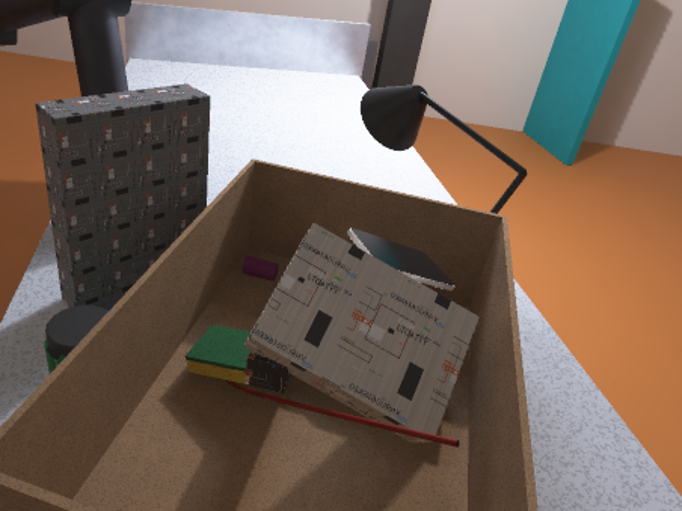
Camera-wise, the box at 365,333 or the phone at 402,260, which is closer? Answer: box
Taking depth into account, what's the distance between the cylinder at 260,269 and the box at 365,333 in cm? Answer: 32.7
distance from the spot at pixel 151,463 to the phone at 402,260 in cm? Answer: 37.4
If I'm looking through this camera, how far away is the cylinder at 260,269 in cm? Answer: 86.7
